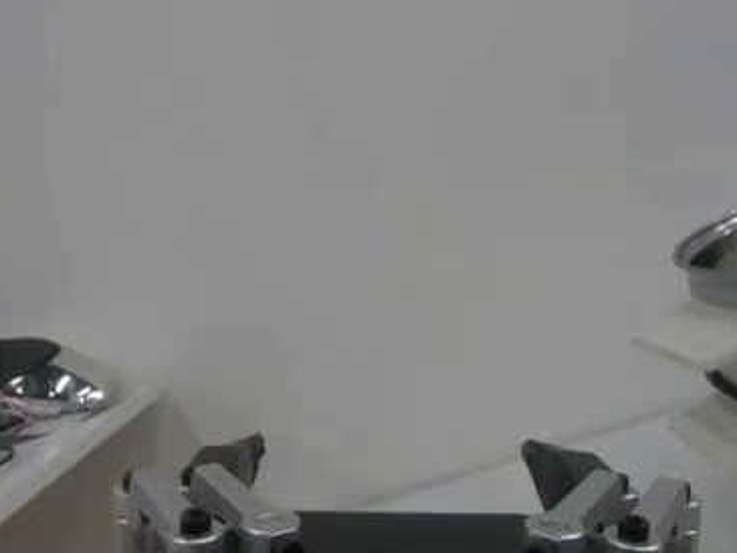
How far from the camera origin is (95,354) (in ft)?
2.546

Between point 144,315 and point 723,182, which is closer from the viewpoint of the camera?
point 723,182

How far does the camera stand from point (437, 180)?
0.707 metres

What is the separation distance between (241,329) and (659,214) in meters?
0.467

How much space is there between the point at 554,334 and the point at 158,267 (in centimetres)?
44.6

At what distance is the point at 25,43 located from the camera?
2.440ft

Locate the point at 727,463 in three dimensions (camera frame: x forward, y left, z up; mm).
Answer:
(339, -186, -96)

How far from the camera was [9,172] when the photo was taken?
30.04 inches

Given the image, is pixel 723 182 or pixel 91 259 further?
pixel 91 259

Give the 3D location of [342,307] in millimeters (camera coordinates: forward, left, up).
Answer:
(735, 29, -35)

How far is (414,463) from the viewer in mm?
747

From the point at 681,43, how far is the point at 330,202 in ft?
1.283

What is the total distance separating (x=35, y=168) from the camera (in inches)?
29.87

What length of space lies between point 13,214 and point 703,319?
729 millimetres

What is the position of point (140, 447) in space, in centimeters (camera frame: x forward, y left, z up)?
(78.4, 27.1, -20.2)

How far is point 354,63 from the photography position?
2.306 feet

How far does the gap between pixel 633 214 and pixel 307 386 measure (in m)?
0.396

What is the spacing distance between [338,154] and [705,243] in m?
0.390

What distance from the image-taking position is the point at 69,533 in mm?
809

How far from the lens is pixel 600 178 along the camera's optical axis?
68.9cm

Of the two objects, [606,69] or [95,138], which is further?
[95,138]
